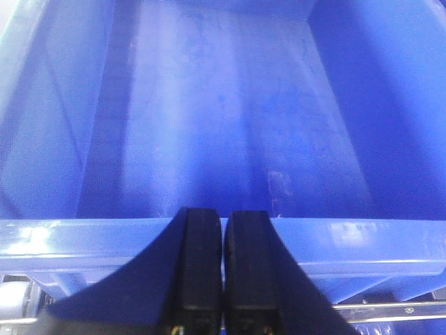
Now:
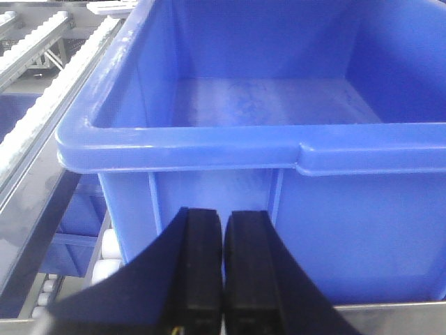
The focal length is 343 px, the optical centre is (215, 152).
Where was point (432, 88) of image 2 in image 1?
[385, 77]
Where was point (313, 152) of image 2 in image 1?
hidden
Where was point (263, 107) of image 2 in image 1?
[212, 54]
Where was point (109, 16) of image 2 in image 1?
out of view
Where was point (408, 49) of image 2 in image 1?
[374, 21]
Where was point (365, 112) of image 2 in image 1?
[317, 74]
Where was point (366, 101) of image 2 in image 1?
[322, 59]
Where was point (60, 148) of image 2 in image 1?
out of view
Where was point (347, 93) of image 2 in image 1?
[304, 44]
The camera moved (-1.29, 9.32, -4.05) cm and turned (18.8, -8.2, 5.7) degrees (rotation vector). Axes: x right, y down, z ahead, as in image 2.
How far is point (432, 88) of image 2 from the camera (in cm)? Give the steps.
Match in image 1: (385, 77)
Lens distortion: small
Without the rotation = (385, 77) rotated by (-18.8, 8.2, -5.7) degrees = (442, 169)
Parallax in y = 169 - 88 = 81 px
Pixels from centre = 169 - 152 = 17 px
Depth = (focal length * move down - pixels from centre * move ahead) / parallax = (343 * 9.32 - 17 * (-4.05)) / 81 = (3196.76 - (-68.85)) / 81 = 3265.61 / 81 = 40.3 cm
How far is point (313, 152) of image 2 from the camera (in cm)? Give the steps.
Match in image 1: hidden, so can't triangulate
Depth: about 16.2 cm
